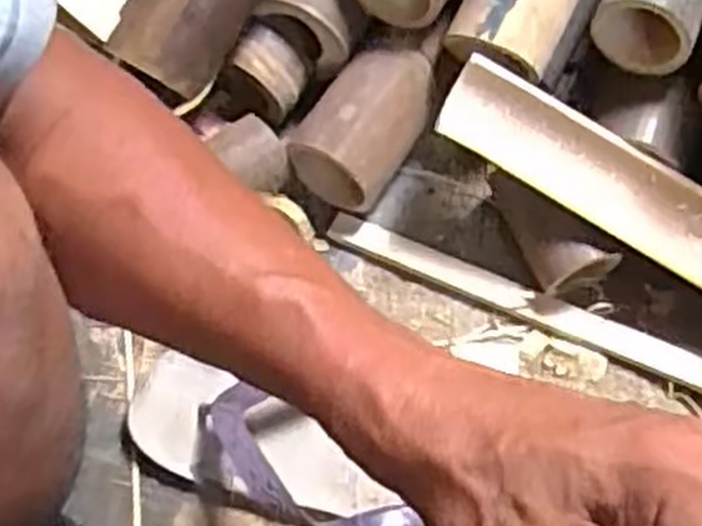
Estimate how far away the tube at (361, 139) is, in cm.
65.6
